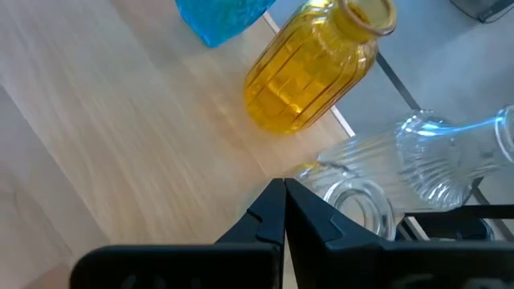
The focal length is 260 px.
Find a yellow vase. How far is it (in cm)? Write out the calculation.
Location: (316, 59)
Edges: (283, 28), (352, 85)
Size in the image = √((352 - 283)² + (85 - 28)²) = 89 px
True size ≈ 5.2 cm
Distance = focal length × true size / size in the image = 260 × 5.2 / 89 = 15.2 cm
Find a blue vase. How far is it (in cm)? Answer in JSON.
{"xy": [218, 18], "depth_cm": 17.6}
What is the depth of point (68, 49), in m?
0.18
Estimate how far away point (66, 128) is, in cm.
16.6
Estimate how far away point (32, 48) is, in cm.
17.1
